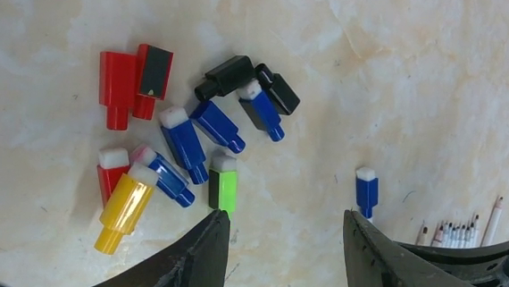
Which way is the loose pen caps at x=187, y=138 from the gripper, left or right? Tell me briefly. Easy: left.
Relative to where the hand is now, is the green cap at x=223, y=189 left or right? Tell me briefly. Left, that's it.
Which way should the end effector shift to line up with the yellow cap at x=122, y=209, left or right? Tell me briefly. Left, I think.
